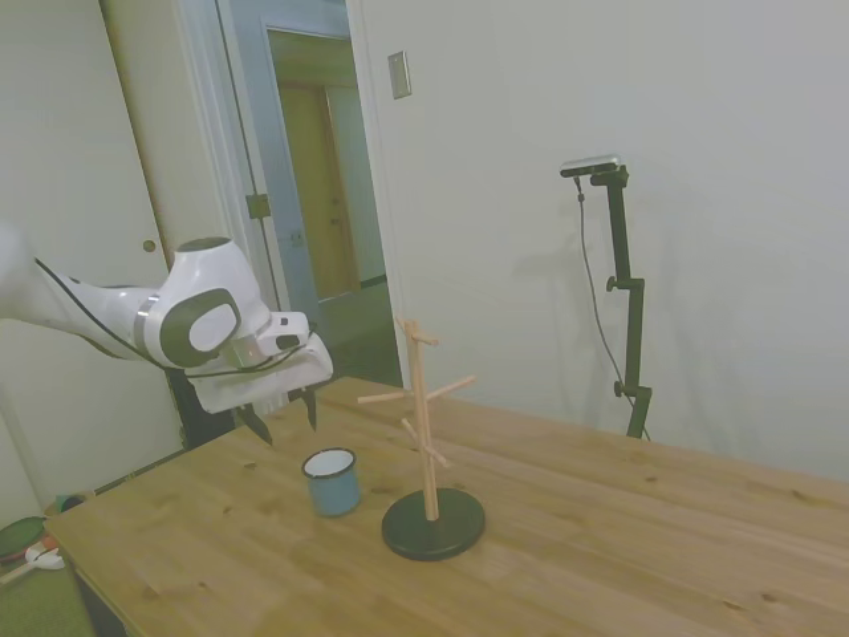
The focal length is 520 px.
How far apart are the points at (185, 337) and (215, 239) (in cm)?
14.0
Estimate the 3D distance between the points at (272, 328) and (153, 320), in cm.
16.7
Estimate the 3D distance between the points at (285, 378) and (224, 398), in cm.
9.4
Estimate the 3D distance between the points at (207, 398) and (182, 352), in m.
0.18
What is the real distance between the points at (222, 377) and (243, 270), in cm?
17.8
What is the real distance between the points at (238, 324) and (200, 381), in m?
0.15
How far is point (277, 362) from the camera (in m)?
0.77
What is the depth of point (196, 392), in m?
0.76
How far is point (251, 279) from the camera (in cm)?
70.1
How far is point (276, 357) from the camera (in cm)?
75.6
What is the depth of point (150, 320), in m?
0.60
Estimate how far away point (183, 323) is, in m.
0.60
